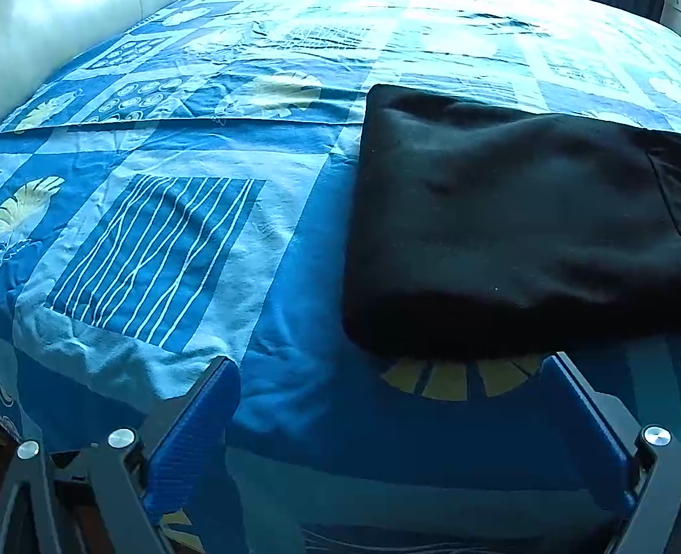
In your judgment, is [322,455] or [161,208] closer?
[322,455]

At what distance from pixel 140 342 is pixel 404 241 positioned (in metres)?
0.17

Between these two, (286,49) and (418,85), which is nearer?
(418,85)

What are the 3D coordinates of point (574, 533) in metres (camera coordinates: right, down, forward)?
(0.108, 0.131, 0.130)

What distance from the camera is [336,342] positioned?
20.8cm

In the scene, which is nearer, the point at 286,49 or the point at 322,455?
the point at 322,455

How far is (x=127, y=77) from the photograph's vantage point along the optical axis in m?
0.52

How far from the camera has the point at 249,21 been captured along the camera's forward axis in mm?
656

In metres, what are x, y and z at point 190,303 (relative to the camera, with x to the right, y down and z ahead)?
(-0.097, 0.018, 0.233)

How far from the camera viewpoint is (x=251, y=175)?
30.8 cm

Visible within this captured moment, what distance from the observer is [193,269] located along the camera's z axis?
0.25m

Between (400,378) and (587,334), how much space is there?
0.11 metres

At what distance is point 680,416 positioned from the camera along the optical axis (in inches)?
5.90

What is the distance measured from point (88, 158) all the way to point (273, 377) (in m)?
0.36

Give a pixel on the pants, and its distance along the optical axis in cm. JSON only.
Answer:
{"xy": [527, 224], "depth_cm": 21.0}

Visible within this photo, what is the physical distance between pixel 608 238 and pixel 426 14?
2.187ft

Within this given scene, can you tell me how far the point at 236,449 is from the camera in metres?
0.18

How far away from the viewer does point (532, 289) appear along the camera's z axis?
182 mm
